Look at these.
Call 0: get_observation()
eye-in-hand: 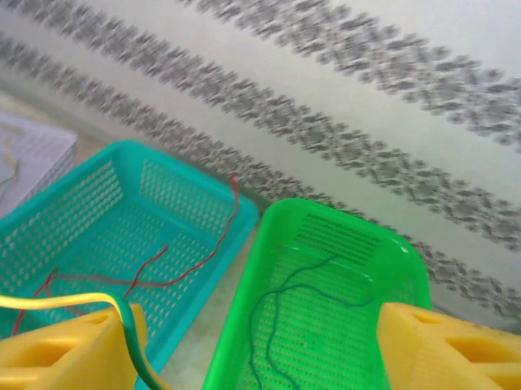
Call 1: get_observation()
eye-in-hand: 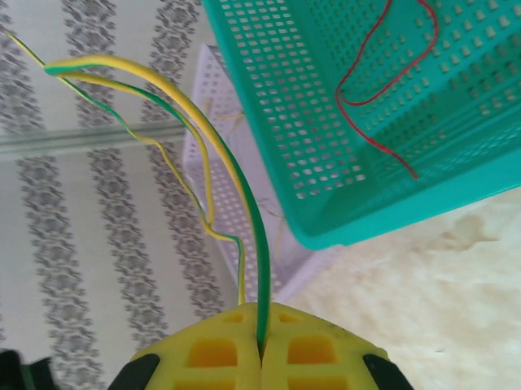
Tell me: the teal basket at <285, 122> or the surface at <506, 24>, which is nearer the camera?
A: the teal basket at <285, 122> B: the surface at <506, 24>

B: the surface at <506, 24>

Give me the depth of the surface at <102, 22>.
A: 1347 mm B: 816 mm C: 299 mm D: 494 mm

D: 494 mm

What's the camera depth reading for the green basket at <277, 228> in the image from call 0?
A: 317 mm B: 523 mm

B: 523 mm

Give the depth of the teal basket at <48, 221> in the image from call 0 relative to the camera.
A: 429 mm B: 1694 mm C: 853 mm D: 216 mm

A: 429 mm

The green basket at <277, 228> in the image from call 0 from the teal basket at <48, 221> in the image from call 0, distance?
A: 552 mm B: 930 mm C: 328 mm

C: 328 mm

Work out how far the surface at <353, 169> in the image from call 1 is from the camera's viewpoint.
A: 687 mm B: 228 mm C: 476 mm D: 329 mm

D: 329 mm

